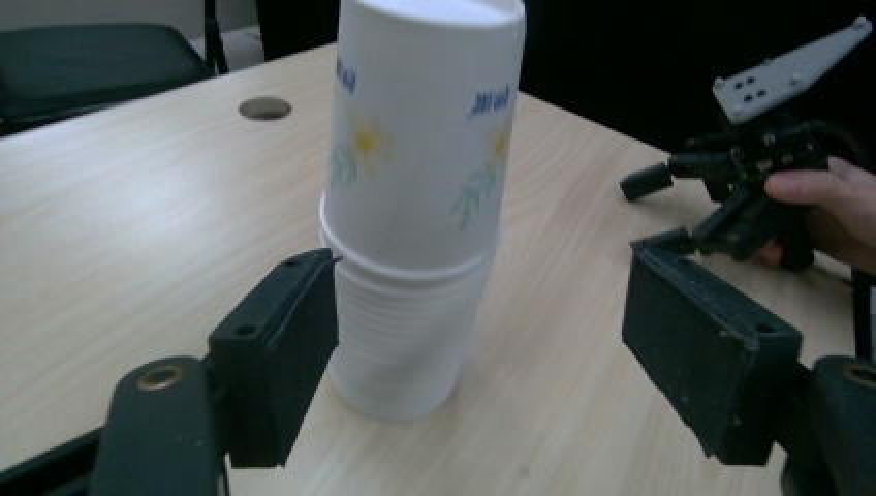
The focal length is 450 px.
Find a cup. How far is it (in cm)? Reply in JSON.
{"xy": [430, 54], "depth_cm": 11.6}
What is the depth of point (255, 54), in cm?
170.6
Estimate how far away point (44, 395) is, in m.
0.214
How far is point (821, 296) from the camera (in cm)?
34.7
